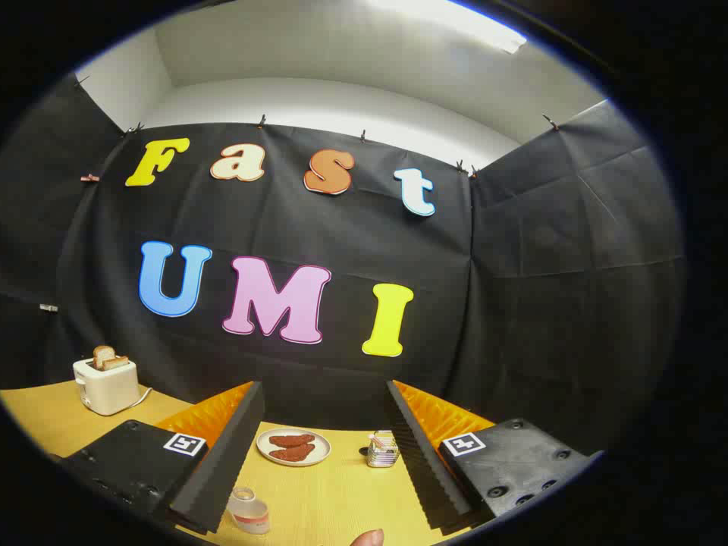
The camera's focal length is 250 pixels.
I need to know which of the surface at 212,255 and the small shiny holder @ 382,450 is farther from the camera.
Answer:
surface at 212,255
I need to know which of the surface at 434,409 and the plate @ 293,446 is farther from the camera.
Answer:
plate @ 293,446
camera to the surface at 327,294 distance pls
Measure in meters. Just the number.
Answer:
0.842
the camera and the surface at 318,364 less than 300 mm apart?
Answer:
No
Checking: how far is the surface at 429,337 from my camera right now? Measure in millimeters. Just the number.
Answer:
895
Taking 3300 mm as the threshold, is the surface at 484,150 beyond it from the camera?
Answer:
No
